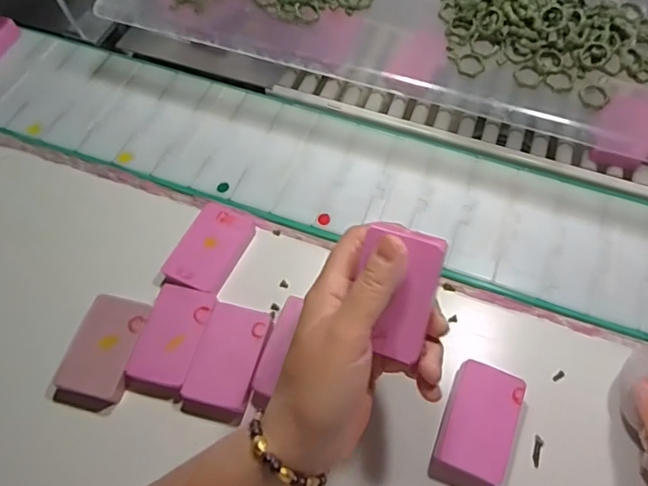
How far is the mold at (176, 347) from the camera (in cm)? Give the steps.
Edges: (188, 288), (147, 394)
Physical span ≈ 8.4 cm
Apparent span = √((188 − 147)² + (394 − 288)²) = 114 px
Focal length ≈ 520 px
Depth = focal length × physical span / apparent span = 520 × 8.4 / 114 = 38.3 cm
